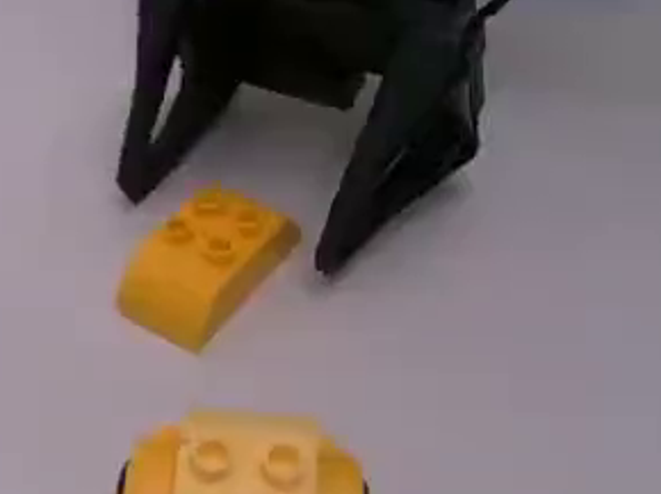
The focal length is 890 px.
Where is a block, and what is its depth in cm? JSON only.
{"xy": [217, 251], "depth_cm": 27.5}
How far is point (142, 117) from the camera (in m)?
0.312
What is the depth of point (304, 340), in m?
0.280
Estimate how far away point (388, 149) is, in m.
0.273
